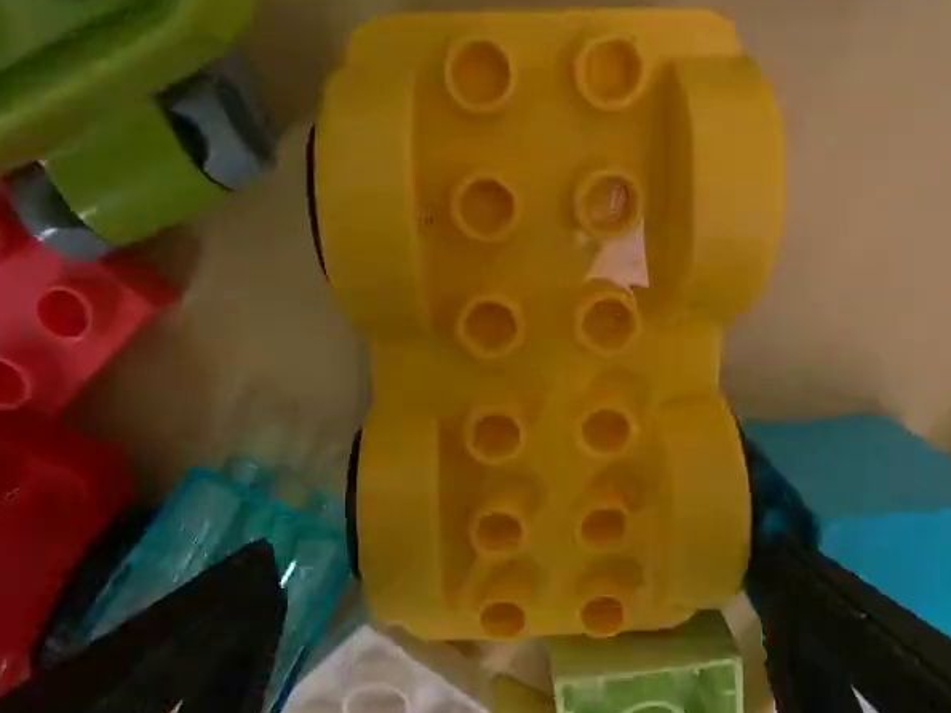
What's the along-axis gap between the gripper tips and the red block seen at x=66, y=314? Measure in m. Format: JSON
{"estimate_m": 0.021}
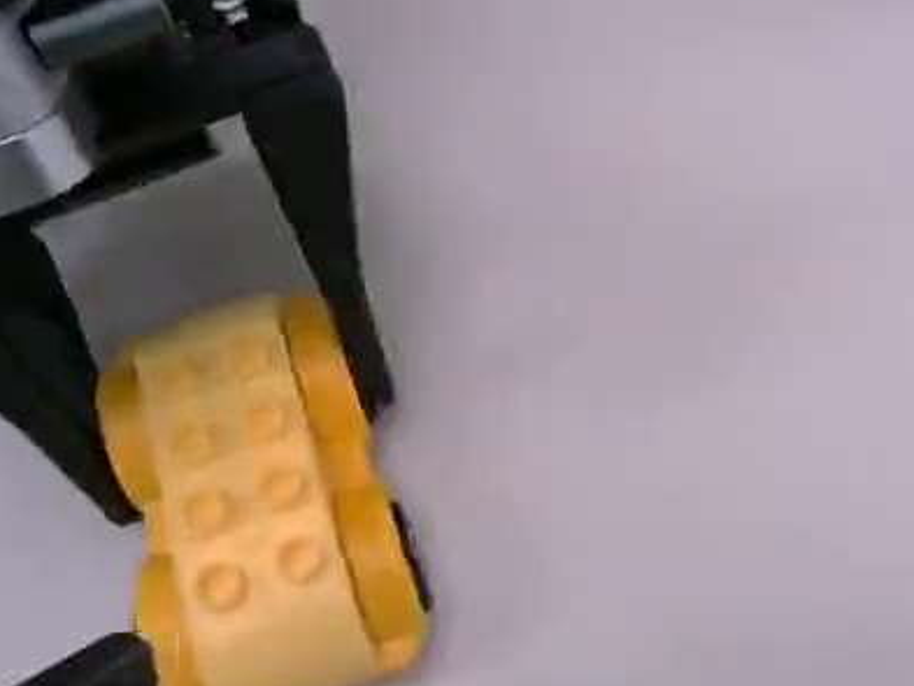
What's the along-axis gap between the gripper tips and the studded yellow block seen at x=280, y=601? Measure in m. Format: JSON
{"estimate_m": 0.071}
